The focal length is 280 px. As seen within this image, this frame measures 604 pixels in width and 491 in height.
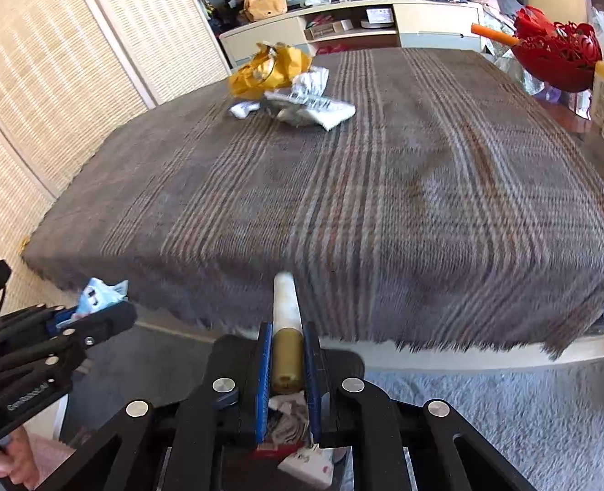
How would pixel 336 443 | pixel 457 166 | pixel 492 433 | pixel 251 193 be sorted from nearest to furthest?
1. pixel 336 443
2. pixel 457 166
3. pixel 251 193
4. pixel 492 433

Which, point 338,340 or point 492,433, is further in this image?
point 492,433

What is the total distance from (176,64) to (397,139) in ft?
3.295

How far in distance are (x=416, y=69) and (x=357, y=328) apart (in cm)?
39.2

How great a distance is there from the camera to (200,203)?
10.01 inches

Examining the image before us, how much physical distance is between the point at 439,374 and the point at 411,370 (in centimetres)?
5.9

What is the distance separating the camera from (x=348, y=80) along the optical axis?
0.369 meters

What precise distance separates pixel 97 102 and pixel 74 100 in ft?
0.275

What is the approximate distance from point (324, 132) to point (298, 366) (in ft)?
0.800

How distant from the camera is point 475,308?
187mm

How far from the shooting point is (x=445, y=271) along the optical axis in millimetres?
160

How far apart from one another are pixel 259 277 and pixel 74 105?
0.927m

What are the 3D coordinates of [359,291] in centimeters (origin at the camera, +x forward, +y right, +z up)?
(19.8, 4.2, -3.2)

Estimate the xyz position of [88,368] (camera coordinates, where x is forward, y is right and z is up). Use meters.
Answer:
(0.622, -0.663, -0.375)

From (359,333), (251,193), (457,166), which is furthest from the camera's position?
(359,333)

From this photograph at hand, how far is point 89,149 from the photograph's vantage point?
0.708 metres

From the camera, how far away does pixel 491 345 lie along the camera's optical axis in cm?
23.3

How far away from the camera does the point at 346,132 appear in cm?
26.6

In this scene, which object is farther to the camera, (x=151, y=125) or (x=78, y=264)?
(x=151, y=125)

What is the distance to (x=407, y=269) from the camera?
167 mm

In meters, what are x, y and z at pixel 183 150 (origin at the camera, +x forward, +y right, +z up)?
(0.357, -0.166, 0.137)

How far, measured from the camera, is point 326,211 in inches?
7.97

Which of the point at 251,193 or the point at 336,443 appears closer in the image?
the point at 336,443
